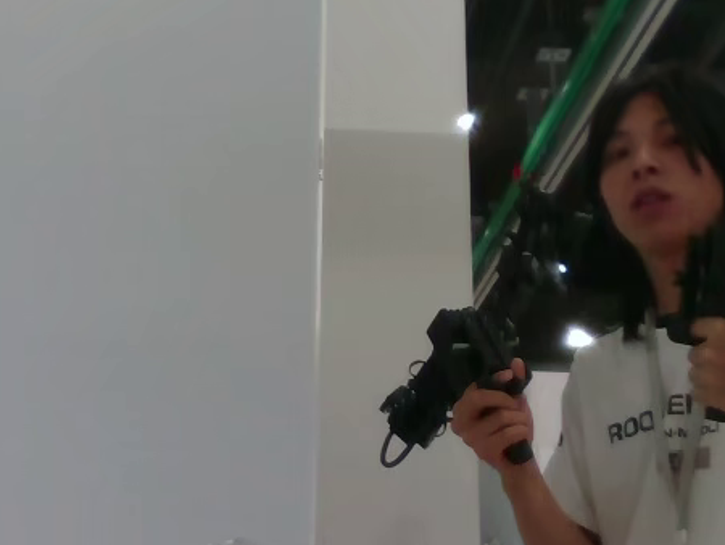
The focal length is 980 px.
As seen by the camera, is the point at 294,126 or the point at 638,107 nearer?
the point at 294,126

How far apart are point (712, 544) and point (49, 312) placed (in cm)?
66.2

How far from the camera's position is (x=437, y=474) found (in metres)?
1.817

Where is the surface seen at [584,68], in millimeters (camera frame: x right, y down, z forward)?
(879, -812, 3967)

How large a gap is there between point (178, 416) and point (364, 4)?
1494 mm

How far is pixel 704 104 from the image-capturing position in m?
1.096

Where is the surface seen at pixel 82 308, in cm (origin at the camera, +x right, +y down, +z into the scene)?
(-24.6, 3.2, 85.6)

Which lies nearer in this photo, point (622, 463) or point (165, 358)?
point (165, 358)

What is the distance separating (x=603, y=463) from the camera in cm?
111.6

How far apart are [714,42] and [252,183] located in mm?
3761

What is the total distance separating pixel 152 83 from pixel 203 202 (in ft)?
0.433

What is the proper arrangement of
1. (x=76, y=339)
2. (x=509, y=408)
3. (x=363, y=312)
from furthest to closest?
1. (x=363, y=312)
2. (x=509, y=408)
3. (x=76, y=339)

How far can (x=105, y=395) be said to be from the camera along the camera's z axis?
83.4cm

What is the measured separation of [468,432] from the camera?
3.405ft

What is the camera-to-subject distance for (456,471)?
1.822 metres

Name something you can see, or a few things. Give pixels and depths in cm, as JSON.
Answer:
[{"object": "person", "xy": [656, 418], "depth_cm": 108.0}]

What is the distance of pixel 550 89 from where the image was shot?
5114 mm

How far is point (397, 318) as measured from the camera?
1910mm
